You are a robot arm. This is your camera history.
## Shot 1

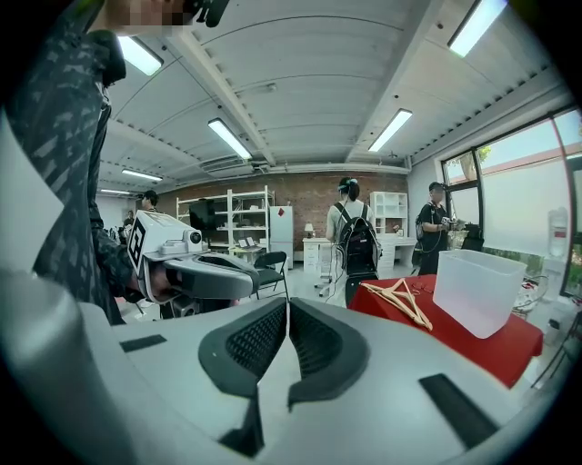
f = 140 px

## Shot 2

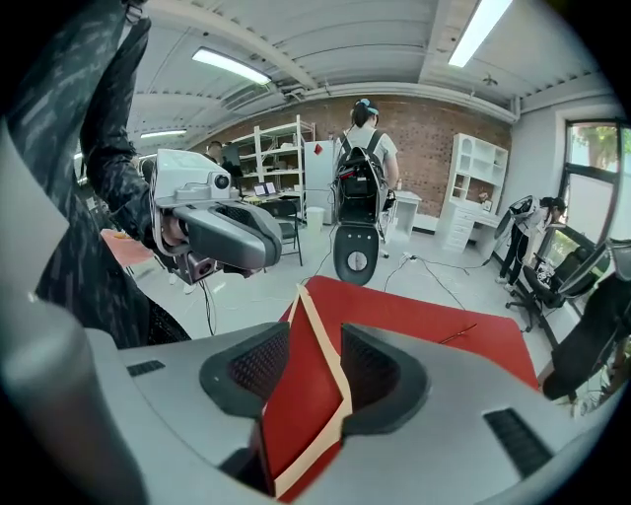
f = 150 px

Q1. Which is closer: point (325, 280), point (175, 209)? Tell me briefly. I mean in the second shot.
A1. Weighing point (325, 280) against point (175, 209) for camera distance, the nearer is point (175, 209).

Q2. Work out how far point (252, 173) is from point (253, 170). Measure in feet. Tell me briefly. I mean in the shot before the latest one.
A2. The 3D distance between point (252, 173) and point (253, 170) comes to 0.7 ft.

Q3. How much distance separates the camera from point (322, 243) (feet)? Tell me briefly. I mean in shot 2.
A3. Looking through the camera, point (322, 243) is about 8.1 ft away.

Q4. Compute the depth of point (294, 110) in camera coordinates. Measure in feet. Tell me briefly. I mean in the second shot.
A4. Looking through the camera, point (294, 110) is about 9.1 ft away.

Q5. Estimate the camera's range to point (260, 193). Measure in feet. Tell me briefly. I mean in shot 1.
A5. Relative to the camera, point (260, 193) sits at a depth of 11.6 ft.

